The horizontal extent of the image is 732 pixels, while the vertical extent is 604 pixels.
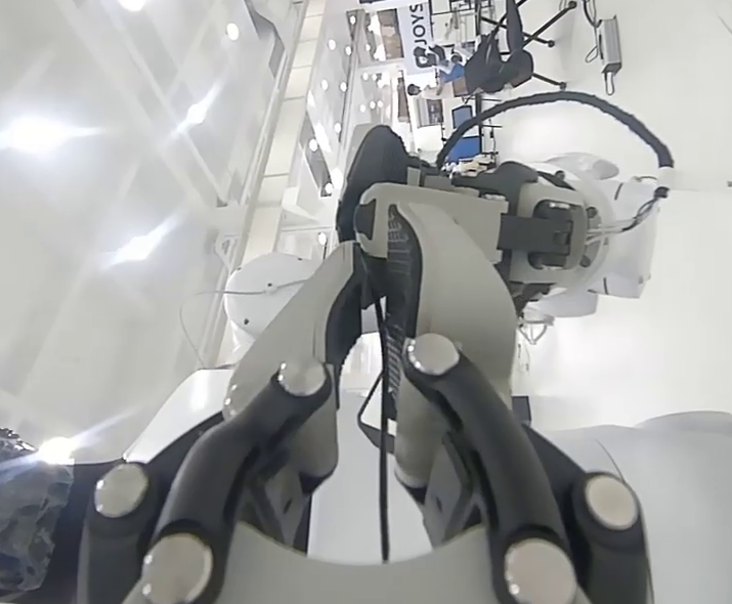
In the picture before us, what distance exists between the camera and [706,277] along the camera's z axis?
1807mm

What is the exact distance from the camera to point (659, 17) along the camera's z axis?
201.8cm

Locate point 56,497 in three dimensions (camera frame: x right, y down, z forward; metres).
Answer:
(-0.281, 0.180, 0.439)

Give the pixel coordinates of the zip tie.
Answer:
[385, 458]

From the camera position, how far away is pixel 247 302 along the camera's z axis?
0.569 m

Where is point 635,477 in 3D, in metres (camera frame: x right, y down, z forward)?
(0.227, 0.147, 0.427)

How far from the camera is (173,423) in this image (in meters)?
0.450

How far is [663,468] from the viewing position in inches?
16.85

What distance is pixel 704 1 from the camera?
1656mm

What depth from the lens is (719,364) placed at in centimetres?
173.9

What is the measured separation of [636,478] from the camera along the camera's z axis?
0.425m
